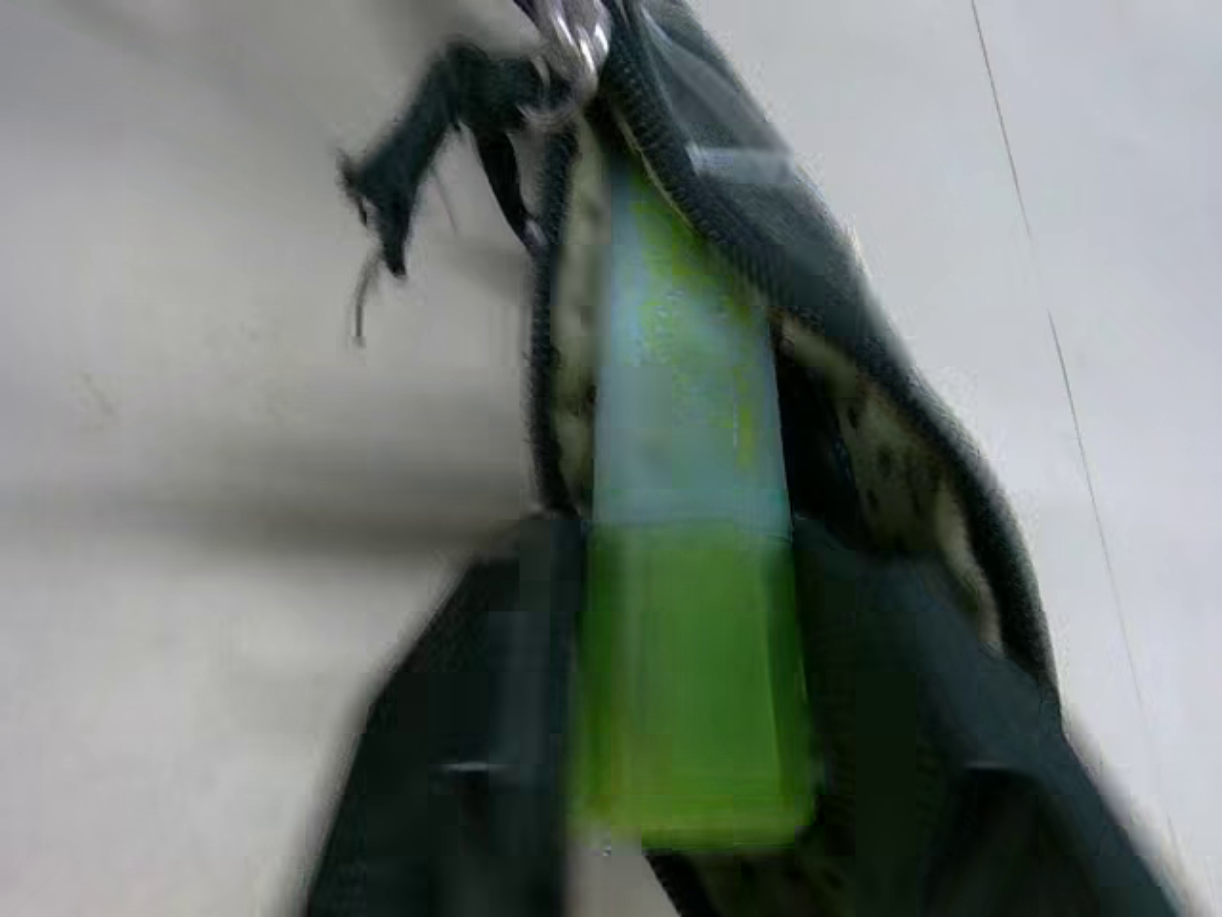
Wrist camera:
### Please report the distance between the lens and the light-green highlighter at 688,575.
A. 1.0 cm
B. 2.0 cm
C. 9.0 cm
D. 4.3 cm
C

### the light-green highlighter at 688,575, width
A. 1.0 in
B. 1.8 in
A

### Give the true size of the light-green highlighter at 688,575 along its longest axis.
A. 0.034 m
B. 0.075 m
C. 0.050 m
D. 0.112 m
B

